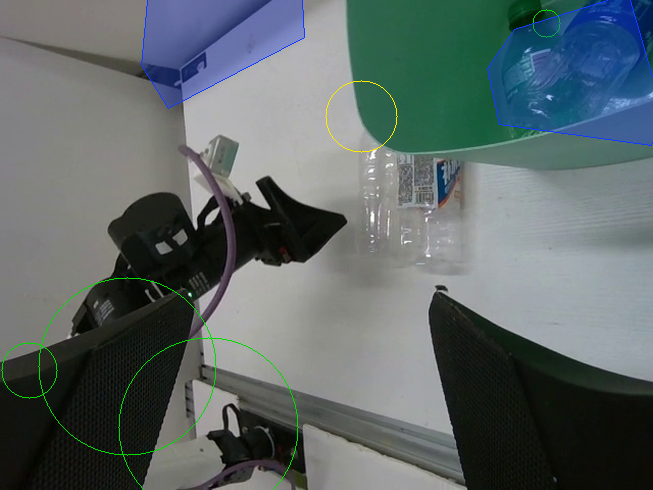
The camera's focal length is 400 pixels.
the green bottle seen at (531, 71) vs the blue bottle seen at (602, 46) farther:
the green bottle
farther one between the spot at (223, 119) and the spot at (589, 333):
the spot at (223, 119)
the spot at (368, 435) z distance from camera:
615 mm
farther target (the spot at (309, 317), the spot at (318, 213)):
the spot at (309, 317)
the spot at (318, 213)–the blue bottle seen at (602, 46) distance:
296 mm
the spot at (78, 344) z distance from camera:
93 mm
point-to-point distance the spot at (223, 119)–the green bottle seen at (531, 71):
613 mm
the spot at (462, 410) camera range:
112 mm
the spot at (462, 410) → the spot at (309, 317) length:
585 mm
